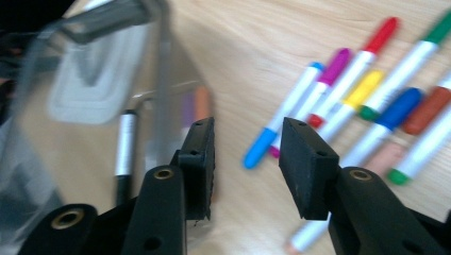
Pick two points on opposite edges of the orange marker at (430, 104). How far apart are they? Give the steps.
True size: about 1.3 cm
Edge pixels: (426, 100), (438, 111)
Apparent size = sqrt((438 - 426)^2 + (111 - 100)^2) = 16 px
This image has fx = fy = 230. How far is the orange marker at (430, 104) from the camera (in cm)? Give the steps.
Depth = focal length * true size / apparent size = 230 * 1.3 / 16 = 18.7 cm
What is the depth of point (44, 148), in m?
0.376
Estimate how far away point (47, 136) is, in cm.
38.2
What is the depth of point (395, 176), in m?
0.193
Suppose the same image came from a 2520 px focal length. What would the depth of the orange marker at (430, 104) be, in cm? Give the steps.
Depth = focal length * true size / apparent size = 2520 * 1.3 / 16 = 204.8 cm
